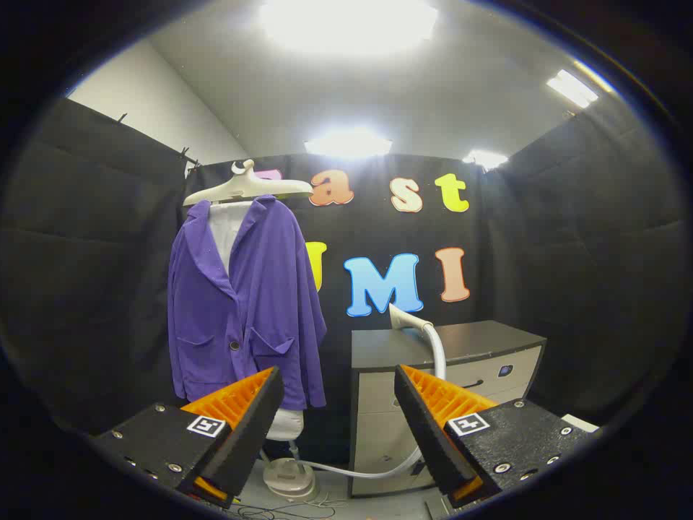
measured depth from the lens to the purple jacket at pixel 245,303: 453 mm
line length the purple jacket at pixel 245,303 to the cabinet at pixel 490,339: 615 mm
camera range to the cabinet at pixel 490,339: 512 mm
